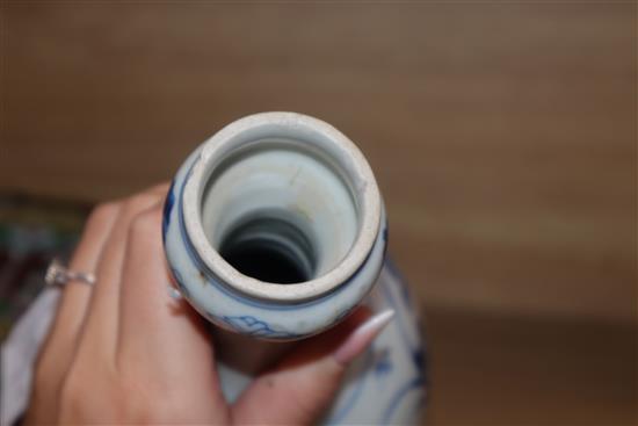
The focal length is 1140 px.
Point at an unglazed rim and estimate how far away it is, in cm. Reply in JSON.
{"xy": [333, 150], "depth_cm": 31.1}
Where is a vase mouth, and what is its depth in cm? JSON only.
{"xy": [282, 215], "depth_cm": 34.3}
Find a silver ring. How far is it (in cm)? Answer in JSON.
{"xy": [65, 275], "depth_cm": 42.3}
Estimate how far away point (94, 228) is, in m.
0.44
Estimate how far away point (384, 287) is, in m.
0.40
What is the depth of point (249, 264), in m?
0.35
